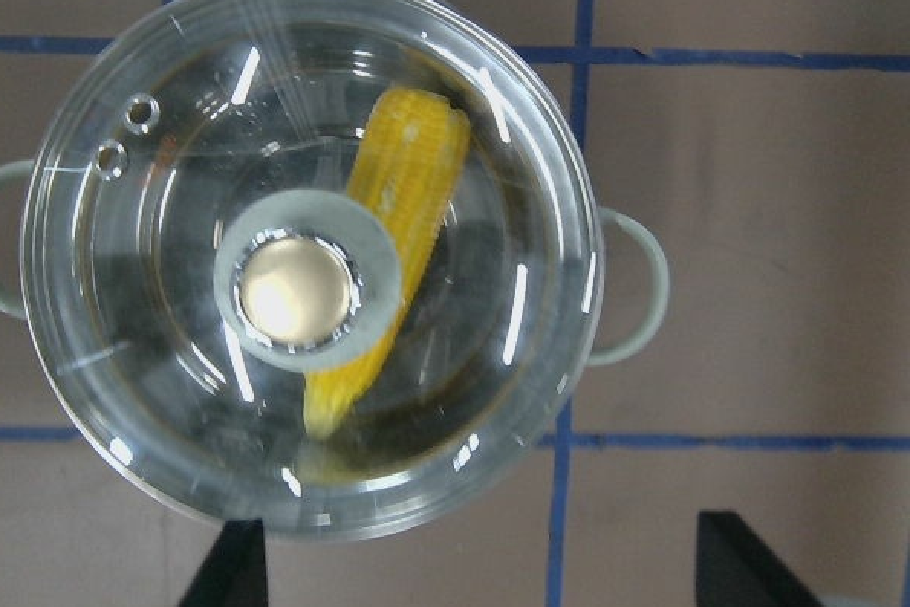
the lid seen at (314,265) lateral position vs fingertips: 5.3 centimetres left
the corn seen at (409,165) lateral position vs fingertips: 2.0 centimetres left
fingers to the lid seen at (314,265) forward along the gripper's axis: 10.9 centimetres
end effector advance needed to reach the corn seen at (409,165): 19.7 centimetres
